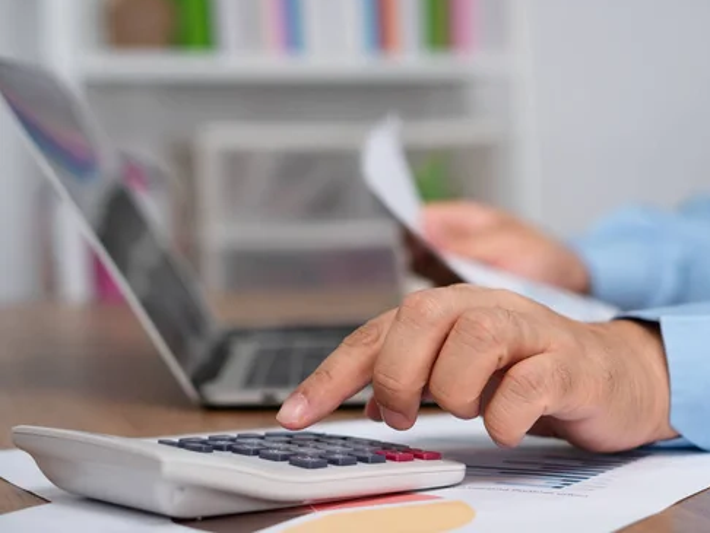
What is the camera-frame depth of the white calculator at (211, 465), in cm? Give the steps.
Opposite edges: (39, 471), (462, 479)
Real size across the view ≈ 19.2 cm
Apparent size = √((462 - 39)² + (479 - 471)²) = 423 px
Focal length ≈ 1890 px
Distance = focal length · real size / apparent size = 1890 · 19.2 / 423 = 85.8 cm
